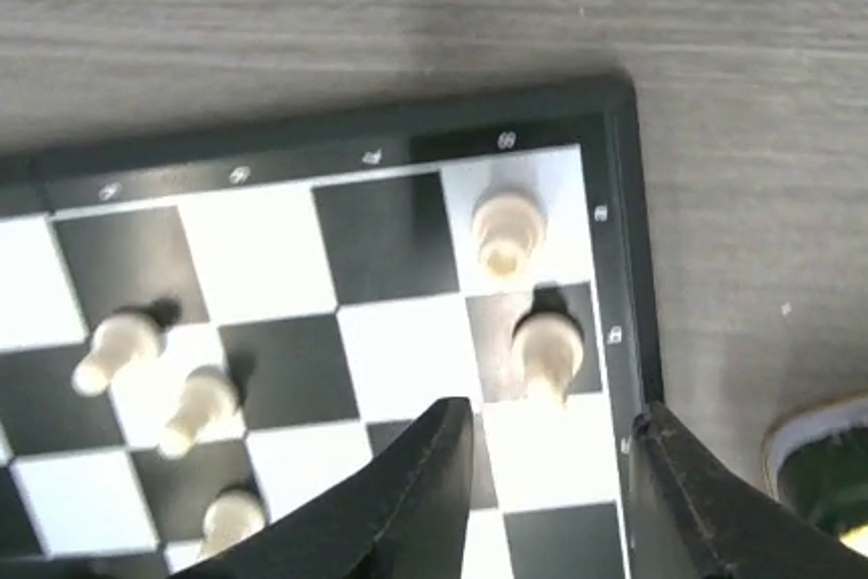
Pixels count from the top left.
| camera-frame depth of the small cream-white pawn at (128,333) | 21.2 centimetres |
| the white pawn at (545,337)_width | 1.6 centimetres |
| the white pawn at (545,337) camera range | 21.1 centimetres |
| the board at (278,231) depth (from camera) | 21.0 centimetres |
